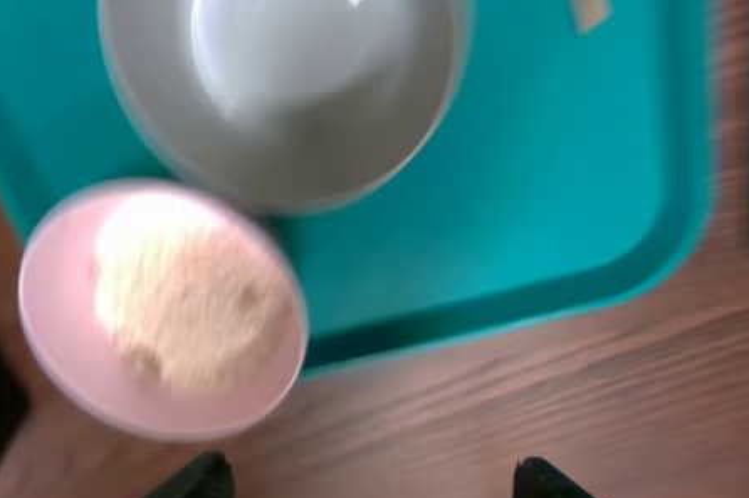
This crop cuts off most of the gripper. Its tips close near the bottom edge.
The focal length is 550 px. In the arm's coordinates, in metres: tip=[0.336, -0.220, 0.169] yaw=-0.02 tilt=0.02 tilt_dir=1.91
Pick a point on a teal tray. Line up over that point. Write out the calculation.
Teal tray: pixel (534, 220)
Going straight down, the gripper lands at: (377, 203)
Error right in the picture ≈ 0.075 m
Error up in the picture ≈ -0.006 m
Picture right, in the arm's axes = (cos(yaw), sin(yaw)) = (cos(-0.02), sin(-0.02)) = (1.000, -0.020)
Picture up, in the arm's axes = (-sin(yaw), cos(yaw)) = (0.020, 1.000)
Move = error right * picture right + error up * picture up = 0.075 * (1.000, -0.020) + (-0.006) * (0.020, 1.000) = (0.075, -0.007) m
Goal = tip + move = (0.336, -0.220) + (0.075, -0.007) = (0.411, -0.227) m
Distance to move = sqrt(0.075^2 + (-0.007)^2) = 0.075 m
Lined up before the move (within 0.02 m)? 0.075 >= 0.02, so no
